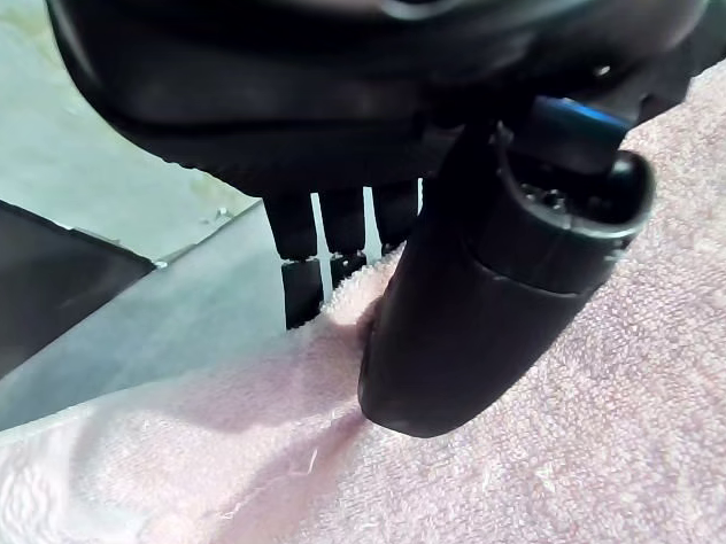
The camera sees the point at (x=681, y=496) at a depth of 9.2 cm.
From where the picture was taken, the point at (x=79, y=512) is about 14.3 cm away.
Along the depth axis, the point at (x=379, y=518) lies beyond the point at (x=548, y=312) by 5.2 cm.
